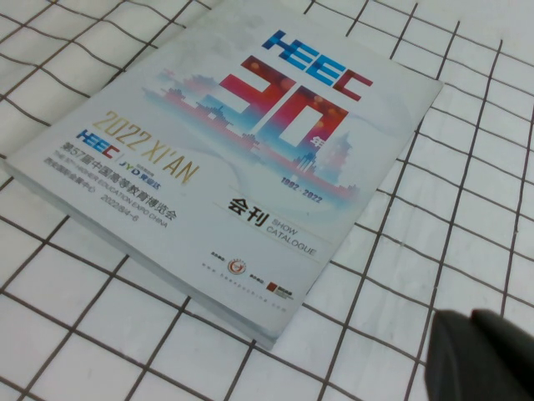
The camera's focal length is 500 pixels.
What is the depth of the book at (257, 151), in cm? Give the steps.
Actual size ≈ 21.6 cm
Opposite edges: (132, 68), (356, 217)
Size in the image = √((356 − 132)² + (217 − 68)²) = 269 px
Distance = focal length × actual size / size in the image = 500 × 21.6 / 269 = 40.1 cm
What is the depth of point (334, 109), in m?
0.434
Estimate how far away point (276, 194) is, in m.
0.369
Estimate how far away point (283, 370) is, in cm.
30.7
